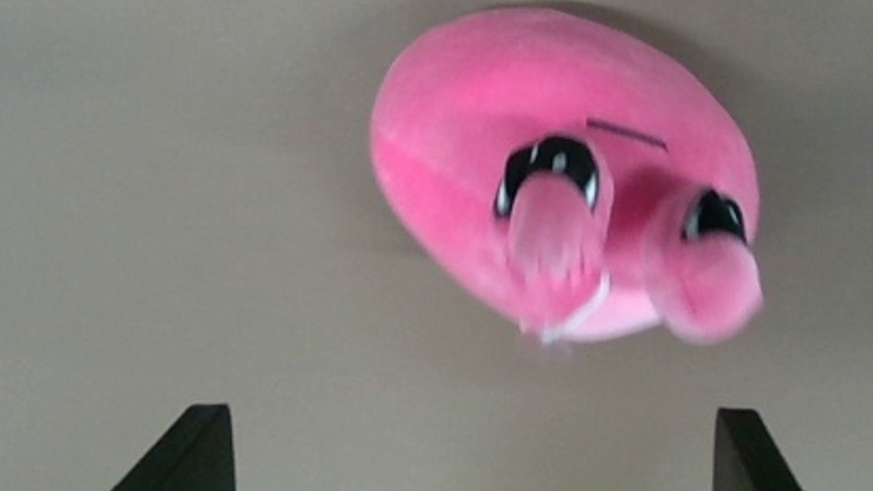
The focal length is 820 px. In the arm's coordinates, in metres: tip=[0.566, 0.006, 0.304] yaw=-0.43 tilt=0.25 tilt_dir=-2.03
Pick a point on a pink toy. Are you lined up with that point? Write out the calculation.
Pink toy: at (553, 159)
Spot straight below the gripper: (500, 173)
Gap right in the picture ≈ 0.020 m
Gap up in the picture ≈ 0.008 m
Picture right, in the arm's axes = (cos(yaw), sin(yaw)) = (cos(-0.43), sin(-0.43)) = (0.909, -0.417)
Picture up, in the arm's axes = (-sin(yaw), cos(yaw)) = (0.417, 0.909)
Move = gap right * picture right + gap up * picture up = 0.020 * (0.909, -0.417) + 0.008 * (0.417, 0.909) = (0.022, -0.001) m
Target = tip + move = (0.566, 0.006) + (0.022, -0.001) = (0.588, 0.005) m
Distance to move = sqrt(0.022^2 + (-0.001)^2) = 0.022 m
Lined up (within 0.02 m)? 0.022 >= 0.02, so no
